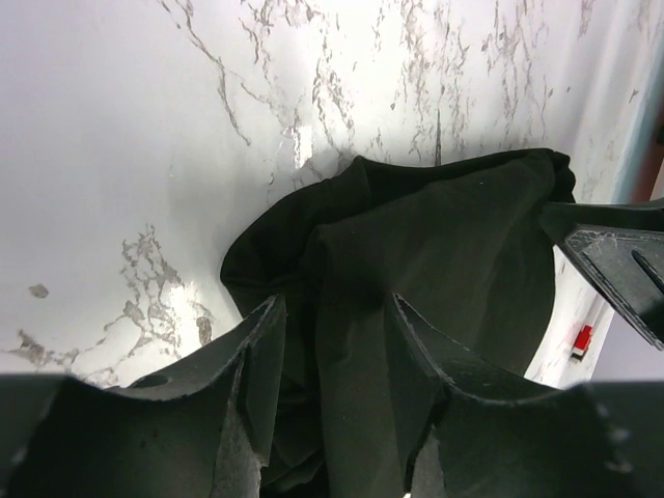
The surface at (x=26, y=242) sits 116 millimeters from the camera.
Measured from the camera, the surface at (x=328, y=15) sits behind the surface at (x=57, y=310) by 26 millimeters.
Checking the surface at (x=545, y=181) against the surface at (x=272, y=337), the one with less depth is the surface at (x=272, y=337).
Measured from the camera, the surface at (x=40, y=32) is 103 millimeters away.
The distance from the camera to the surface at (x=311, y=278) is 157 millimeters.
The distance of the surface at (x=26, y=242) from the surface at (x=57, y=310) is about 24 millimeters.
